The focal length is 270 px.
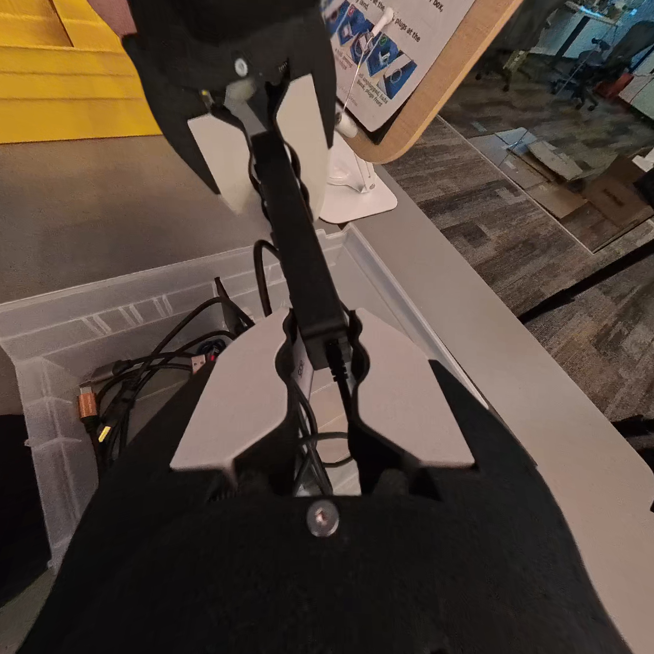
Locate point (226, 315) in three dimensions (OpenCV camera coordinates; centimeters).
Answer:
(-8.9, -1.0, 24.3)

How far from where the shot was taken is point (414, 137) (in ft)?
0.870

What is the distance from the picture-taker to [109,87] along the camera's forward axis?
1.110ft

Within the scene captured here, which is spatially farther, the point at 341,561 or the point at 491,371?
the point at 491,371

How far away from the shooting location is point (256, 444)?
0.067 meters

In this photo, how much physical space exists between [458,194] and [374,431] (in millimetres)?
2308

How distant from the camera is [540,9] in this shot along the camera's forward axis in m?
2.865

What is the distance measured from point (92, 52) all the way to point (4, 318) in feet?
1.103

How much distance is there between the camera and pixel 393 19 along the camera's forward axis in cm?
25.4

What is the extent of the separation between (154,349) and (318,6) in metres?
0.272

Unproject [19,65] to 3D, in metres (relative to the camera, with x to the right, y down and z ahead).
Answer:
(-0.324, -0.276, 0.289)

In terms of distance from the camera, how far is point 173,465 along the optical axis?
63 millimetres

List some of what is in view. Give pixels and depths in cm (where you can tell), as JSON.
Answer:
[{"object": "black cable", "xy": [336, 368]}, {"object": "long black hub", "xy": [300, 254], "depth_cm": 13.1}, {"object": "clear plastic box", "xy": [46, 382]}, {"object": "instruction sheet", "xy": [407, 71], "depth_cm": 25.3}, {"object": "yellow bin", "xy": [71, 78], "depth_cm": 31.5}]

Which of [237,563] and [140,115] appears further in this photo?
[140,115]

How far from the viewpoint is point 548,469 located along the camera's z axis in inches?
12.74

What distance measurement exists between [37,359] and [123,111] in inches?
14.07

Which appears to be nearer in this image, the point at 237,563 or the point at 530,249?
the point at 237,563

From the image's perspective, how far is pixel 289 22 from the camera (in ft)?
0.420
